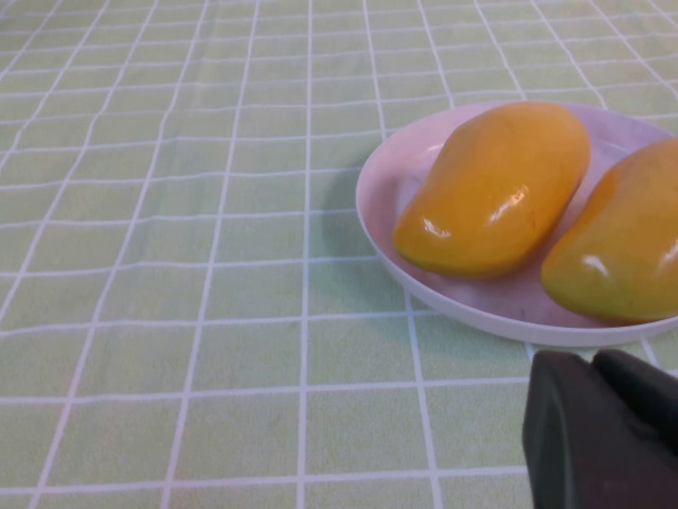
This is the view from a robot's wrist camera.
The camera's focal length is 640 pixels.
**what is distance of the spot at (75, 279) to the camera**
Measured from the camera, the spot at (75, 279) is 32.5 centimeters away.

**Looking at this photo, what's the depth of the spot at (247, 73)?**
Along the camera's viewing axis, the spot at (247, 73) is 48.9 centimeters out.

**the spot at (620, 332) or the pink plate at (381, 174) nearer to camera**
Looking at the spot at (620, 332) and the pink plate at (381, 174), the camera sits closer to the spot at (620, 332).

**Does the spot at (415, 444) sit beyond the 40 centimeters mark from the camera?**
no

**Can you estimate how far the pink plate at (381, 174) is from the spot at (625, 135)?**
A string stretched from the spot at (625, 135) to the pink plate at (381, 174) would measure 14.3 centimeters.

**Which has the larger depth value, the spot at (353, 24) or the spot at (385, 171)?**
Between the spot at (353, 24) and the spot at (385, 171), the more distant from the lens is the spot at (353, 24).

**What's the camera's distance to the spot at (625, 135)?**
The distance from the camera to the spot at (625, 135) is 37.0 centimeters.

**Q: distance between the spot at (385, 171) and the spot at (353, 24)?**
The spot at (353, 24) lies at a distance from the spot at (385, 171) of about 24.2 centimeters.

